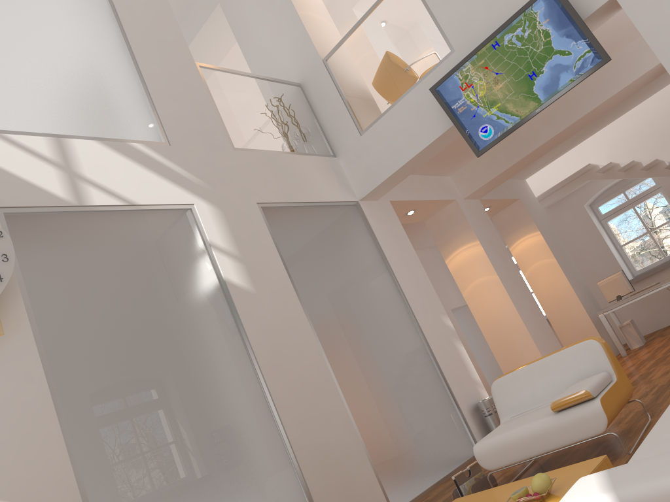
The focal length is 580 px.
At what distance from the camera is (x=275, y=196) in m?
5.71

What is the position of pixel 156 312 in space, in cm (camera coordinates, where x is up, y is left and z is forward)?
(-44, 130, 420)

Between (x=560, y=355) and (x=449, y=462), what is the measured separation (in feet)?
6.23

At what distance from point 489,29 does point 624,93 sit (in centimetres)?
272

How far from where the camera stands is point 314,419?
464cm

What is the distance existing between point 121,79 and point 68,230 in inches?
68.7

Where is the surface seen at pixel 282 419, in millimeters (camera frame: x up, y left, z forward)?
(-1293, 403, 4435)

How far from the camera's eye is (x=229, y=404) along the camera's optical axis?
13.9 ft

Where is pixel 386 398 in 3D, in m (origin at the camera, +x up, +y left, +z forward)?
(-1.36, -0.47, 5.34)

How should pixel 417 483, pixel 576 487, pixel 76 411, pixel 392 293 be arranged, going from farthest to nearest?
pixel 392 293 > pixel 417 483 > pixel 76 411 > pixel 576 487

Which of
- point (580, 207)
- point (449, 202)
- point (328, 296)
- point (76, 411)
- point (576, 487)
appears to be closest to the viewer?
point (576, 487)

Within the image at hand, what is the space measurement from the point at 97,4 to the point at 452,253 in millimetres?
5485

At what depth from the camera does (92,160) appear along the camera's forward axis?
4.47 metres

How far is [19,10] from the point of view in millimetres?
4767

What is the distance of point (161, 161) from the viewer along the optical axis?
4.94 metres

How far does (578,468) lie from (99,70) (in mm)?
4708

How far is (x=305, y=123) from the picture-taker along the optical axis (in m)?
6.76

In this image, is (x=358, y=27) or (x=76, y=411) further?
(x=358, y=27)

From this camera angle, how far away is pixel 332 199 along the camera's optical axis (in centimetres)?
631

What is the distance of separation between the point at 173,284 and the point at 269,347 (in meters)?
0.93

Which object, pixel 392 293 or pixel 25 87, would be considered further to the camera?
pixel 392 293

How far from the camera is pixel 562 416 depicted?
3.52 metres

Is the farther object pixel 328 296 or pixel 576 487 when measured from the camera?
pixel 328 296
